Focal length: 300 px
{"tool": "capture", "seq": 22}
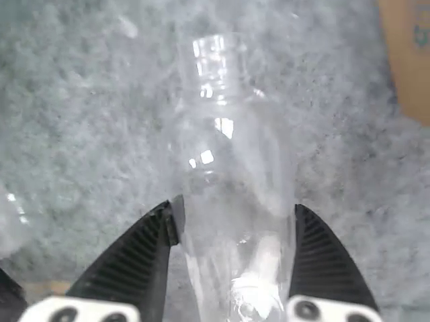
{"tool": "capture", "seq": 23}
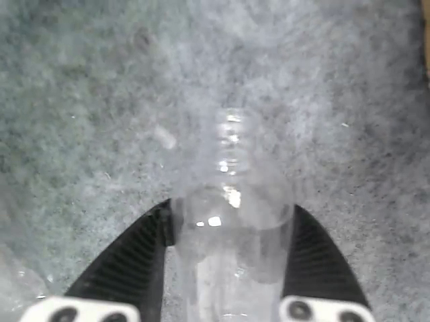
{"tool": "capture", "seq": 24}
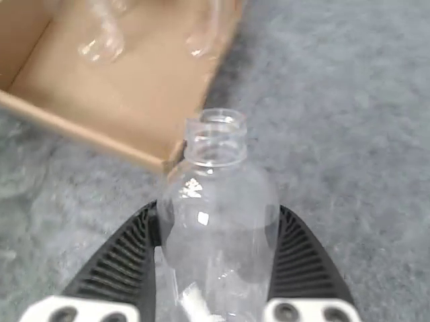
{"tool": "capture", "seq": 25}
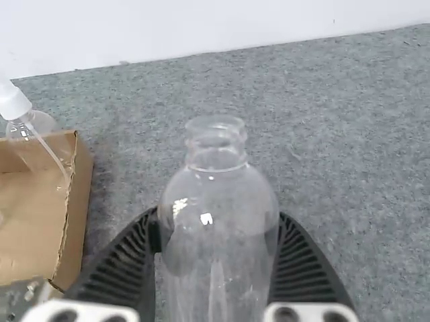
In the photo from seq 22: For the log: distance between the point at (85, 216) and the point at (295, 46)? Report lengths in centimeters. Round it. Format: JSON {"result_cm": 14}
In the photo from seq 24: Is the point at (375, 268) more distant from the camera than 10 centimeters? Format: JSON {"result": true}
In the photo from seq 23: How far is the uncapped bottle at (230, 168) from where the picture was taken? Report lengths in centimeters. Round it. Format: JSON {"result_cm": 11}
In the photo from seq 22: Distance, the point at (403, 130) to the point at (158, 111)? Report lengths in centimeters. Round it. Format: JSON {"result_cm": 12}
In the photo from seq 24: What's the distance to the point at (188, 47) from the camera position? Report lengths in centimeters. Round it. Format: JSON {"result_cm": 27}
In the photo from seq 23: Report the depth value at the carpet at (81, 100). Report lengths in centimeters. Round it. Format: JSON {"result_cm": 11}
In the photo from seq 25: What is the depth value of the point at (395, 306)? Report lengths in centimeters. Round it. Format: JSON {"result_cm": 27}
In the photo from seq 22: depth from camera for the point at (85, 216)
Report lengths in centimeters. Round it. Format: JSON {"result_cm": 16}
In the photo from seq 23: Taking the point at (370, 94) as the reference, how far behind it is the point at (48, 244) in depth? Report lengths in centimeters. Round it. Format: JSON {"result_cm": 3}
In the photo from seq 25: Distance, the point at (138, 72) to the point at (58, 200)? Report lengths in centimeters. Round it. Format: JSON {"result_cm": 26}
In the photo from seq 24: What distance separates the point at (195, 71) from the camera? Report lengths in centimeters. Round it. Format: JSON {"result_cm": 27}
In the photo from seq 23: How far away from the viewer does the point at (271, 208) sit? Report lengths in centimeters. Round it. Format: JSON {"result_cm": 12}
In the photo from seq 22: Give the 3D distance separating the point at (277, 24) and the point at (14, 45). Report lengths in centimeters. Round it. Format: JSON {"result_cm": 11}
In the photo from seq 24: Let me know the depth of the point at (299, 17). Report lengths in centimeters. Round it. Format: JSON {"result_cm": 28}
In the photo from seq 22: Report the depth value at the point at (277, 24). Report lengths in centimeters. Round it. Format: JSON {"result_cm": 13}
